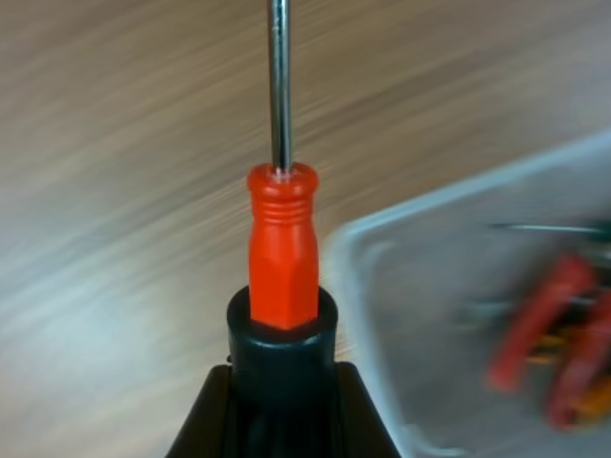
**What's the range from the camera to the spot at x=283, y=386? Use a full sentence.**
The camera sees the spot at x=283, y=386 at a depth of 80 millimetres.

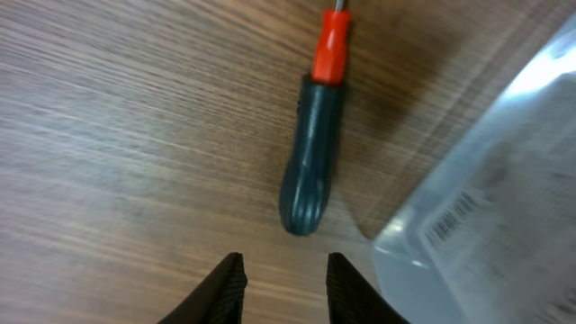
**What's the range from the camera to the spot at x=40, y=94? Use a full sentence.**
The camera sees the spot at x=40, y=94 at a depth of 115 millimetres.

